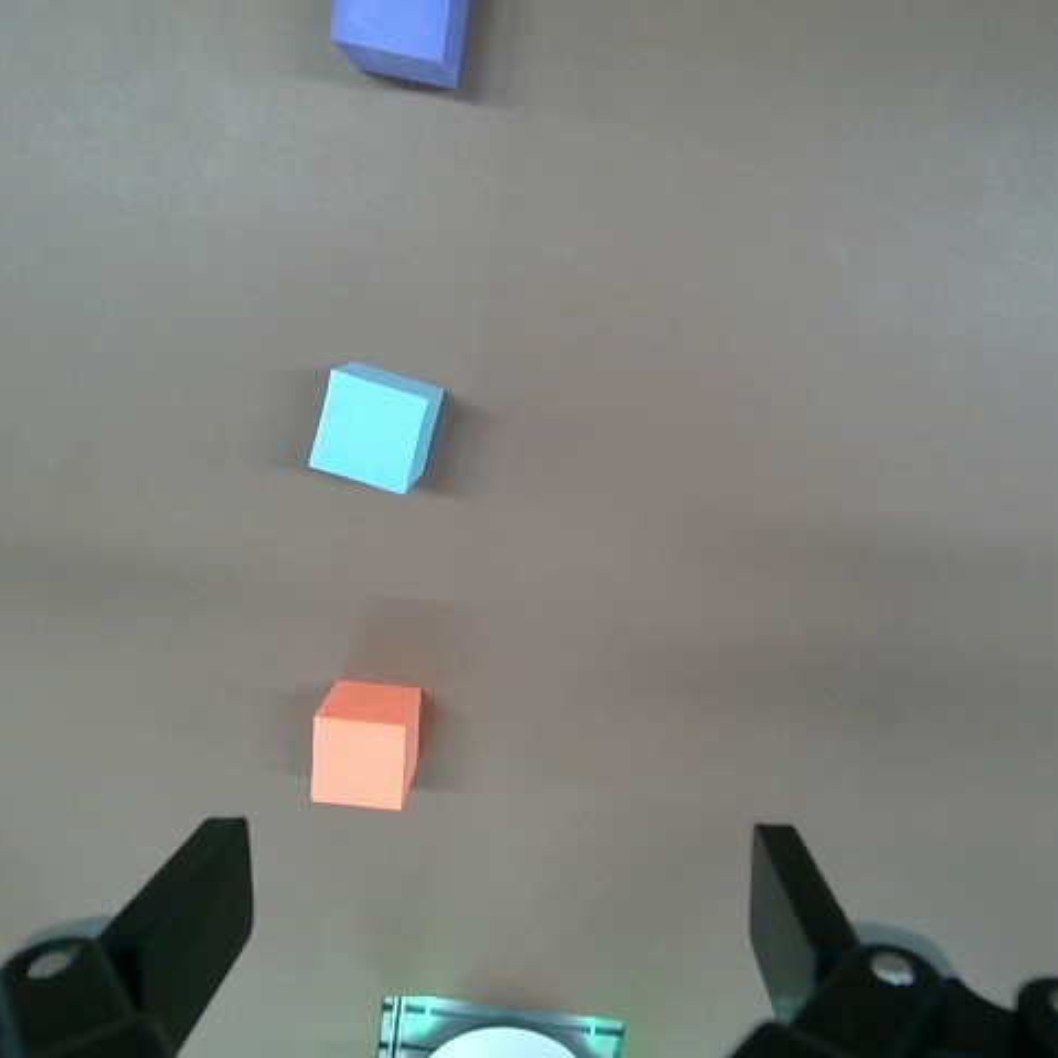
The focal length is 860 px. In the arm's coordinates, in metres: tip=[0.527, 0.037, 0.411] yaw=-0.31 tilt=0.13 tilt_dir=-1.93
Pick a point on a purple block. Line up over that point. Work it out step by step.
Purple block: at (404, 38)
Going straight down, the gripper lands at: (545, 472)
Error right in the image ≈ -0.069 m
Error up in the image ≈ 0.244 m
Image right, in the arm's axes = (cos(yaw), sin(yaw)) = (cos(-0.31), sin(-0.31)) = (0.952, -0.305)
Image up, in the arm's axes = (-sin(yaw), cos(yaw)) = (0.305, 0.952)
Move = error right × image right + error up × image up = -0.069 × (0.952, -0.305) + 0.244 × (0.305, 0.952) = (0.009, 0.253) m
Goal = tip + move = (0.527, 0.037) + (0.009, 0.253) = (0.536, 0.290) m
Distance to move = √(0.009² + 0.253²) = 0.253 m
Lined up already (within 0.02 m)? 0.253 ≥ 0.02, so no
